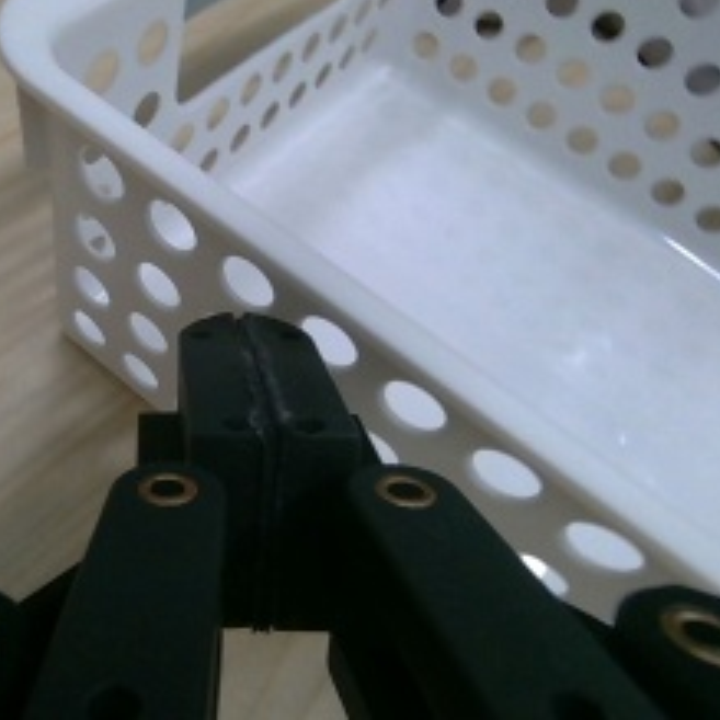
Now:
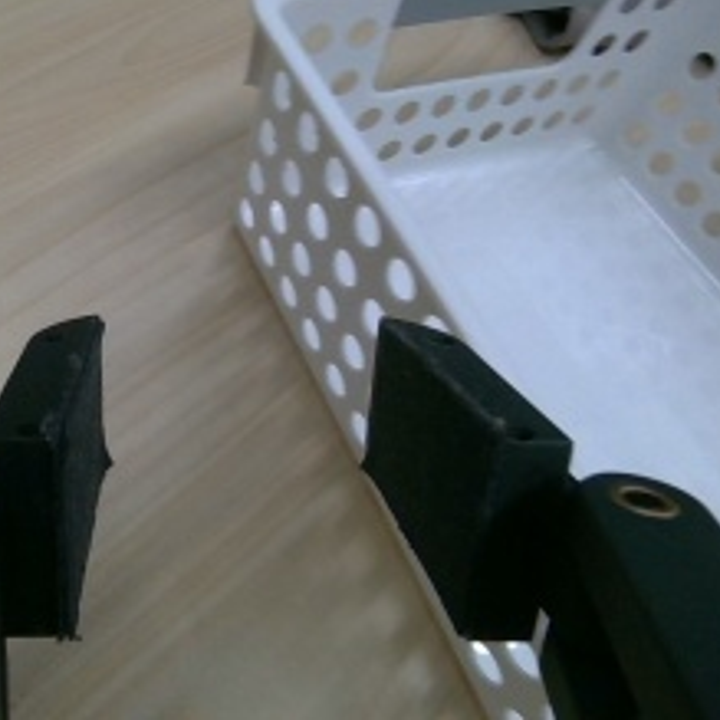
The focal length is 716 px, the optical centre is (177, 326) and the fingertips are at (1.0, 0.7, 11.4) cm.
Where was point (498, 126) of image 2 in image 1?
[302, 86]
